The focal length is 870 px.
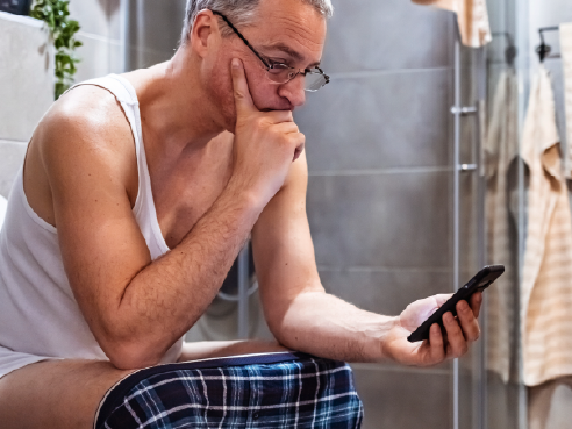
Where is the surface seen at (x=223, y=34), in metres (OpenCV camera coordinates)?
(-0.09, -0.27, 1.30)

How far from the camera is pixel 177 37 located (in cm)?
234

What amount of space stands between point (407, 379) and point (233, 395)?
1.42 meters

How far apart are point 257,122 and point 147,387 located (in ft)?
1.49

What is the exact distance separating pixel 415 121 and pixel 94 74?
87 cm

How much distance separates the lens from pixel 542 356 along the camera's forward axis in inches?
95.8

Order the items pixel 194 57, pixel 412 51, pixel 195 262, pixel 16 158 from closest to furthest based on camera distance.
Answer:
pixel 195 262, pixel 194 57, pixel 16 158, pixel 412 51

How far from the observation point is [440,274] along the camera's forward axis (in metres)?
2.27

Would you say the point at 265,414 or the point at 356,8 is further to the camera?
the point at 356,8

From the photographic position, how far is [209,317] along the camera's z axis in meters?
2.33

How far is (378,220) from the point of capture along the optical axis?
94.0 inches

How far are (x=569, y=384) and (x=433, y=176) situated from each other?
0.74m

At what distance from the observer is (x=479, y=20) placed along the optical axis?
217 cm

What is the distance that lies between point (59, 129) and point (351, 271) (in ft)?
4.45

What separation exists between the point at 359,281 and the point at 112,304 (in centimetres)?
138

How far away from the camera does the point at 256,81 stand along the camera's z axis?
1297mm

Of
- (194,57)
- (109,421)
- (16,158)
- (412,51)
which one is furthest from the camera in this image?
(412,51)

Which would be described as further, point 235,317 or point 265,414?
point 235,317

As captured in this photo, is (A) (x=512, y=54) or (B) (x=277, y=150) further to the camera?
(A) (x=512, y=54)

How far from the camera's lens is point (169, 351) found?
1.27 meters

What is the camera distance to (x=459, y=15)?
209 centimetres

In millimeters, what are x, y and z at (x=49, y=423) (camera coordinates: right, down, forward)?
(-266, 236, 1013)

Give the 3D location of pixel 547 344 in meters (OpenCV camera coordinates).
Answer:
(0.74, 0.37, 2.43)
